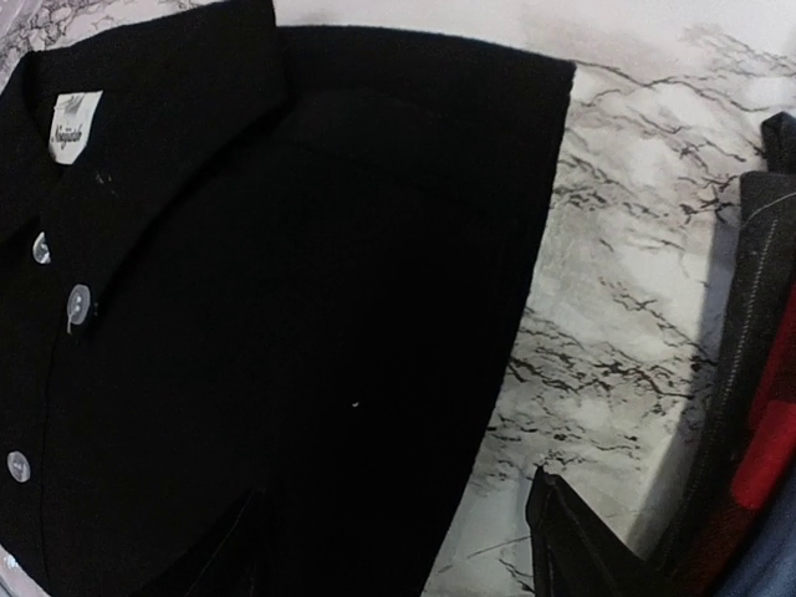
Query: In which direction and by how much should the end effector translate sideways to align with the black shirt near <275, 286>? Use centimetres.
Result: left 2.9 centimeters
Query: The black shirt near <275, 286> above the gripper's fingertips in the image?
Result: yes
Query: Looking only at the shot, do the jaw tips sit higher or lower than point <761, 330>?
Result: lower
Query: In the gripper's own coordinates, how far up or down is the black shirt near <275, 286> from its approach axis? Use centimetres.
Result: up 4.4 centimeters
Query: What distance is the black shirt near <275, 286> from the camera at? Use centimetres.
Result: approx. 10.3 centimeters
